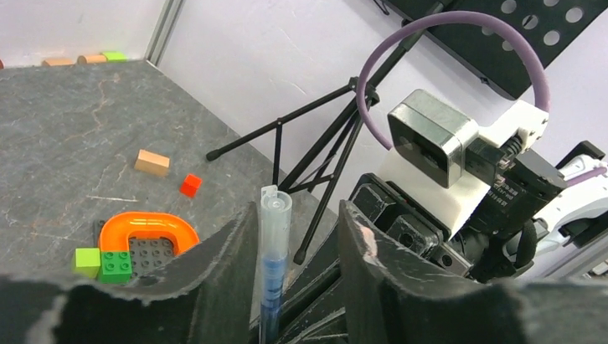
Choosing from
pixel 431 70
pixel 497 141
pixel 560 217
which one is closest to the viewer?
pixel 497 141

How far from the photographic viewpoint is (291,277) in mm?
590

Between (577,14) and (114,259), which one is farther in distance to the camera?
(577,14)

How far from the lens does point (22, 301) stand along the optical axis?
0.032m

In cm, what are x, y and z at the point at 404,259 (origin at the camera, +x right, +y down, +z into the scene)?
(2.5, 2.1, 8.9)

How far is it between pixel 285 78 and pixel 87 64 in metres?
0.405

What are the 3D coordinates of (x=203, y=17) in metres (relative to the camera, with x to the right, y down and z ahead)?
(-0.233, -0.358, 0.829)

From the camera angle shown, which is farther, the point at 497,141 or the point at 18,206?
the point at 18,206

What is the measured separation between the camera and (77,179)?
50.8 cm

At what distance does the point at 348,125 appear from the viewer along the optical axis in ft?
2.263

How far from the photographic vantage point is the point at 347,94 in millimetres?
749

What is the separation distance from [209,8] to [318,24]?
0.872 feet

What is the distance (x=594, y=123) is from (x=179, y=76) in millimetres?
876

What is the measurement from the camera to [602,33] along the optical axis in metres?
0.575

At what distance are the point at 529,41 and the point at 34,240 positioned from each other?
76.4 centimetres

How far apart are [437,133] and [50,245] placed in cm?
44.9

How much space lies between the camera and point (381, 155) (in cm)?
77.2

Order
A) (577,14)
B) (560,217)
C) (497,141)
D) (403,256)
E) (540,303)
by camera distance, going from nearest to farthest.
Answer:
(540,303)
(403,256)
(497,141)
(560,217)
(577,14)

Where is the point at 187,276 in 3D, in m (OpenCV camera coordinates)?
(-0.025, 0.022, 0.077)

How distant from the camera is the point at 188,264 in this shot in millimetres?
85

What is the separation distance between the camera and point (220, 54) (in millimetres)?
843

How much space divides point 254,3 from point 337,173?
434 mm

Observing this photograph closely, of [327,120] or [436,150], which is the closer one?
[436,150]
